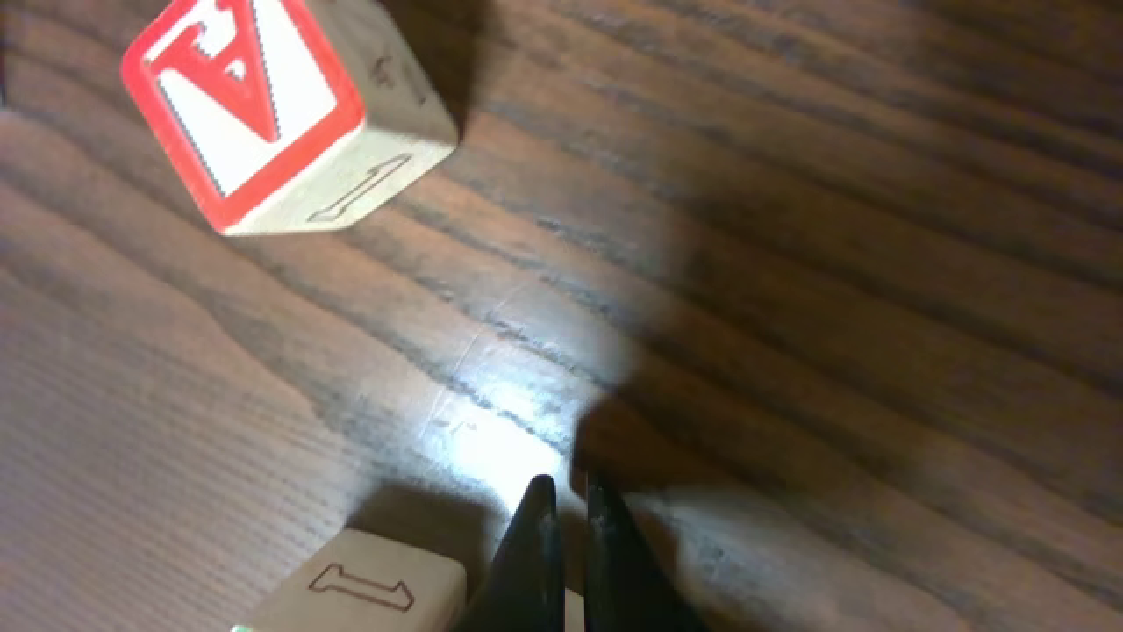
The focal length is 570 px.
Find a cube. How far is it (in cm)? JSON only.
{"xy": [290, 104], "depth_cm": 7.3}
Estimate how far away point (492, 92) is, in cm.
9.7
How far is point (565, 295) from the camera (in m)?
0.10
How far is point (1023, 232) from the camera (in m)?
0.08
